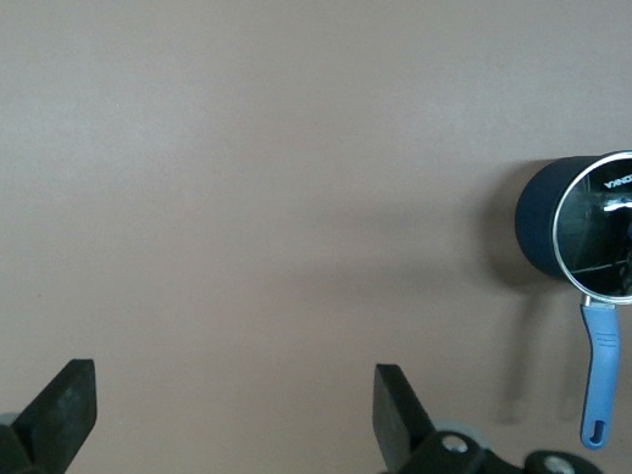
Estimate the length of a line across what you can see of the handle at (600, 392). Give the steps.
Actual span ≈ 16.7 cm
Opposite edges: (600, 302), (600, 447)
Span in the image = 447 - 302 = 145 px
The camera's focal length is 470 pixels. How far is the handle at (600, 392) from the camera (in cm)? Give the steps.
Depth = focal length × actual span / span in the image = 470 × 16.7 / 145 = 54.1 cm
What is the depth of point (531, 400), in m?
0.63
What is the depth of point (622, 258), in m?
0.57
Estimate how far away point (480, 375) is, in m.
0.63
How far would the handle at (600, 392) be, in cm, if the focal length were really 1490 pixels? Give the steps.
Depth = focal length × actual span / span in the image = 1490 × 16.7 / 145 = 171.6 cm
